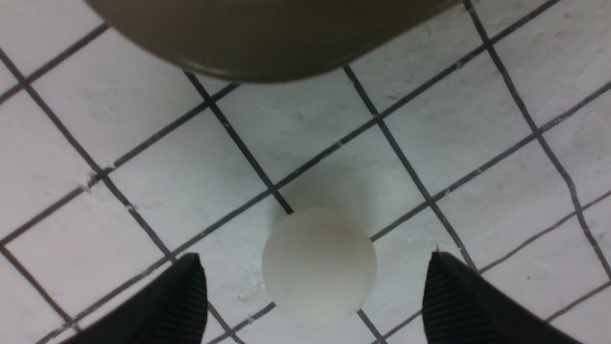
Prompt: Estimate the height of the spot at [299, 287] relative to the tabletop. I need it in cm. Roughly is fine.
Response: Approximately 3 centimeters

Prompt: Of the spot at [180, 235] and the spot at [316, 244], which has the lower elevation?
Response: The spot at [180, 235]

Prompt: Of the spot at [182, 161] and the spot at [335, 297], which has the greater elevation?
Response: The spot at [335, 297]

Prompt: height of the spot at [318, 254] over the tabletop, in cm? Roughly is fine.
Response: Approximately 3 centimeters

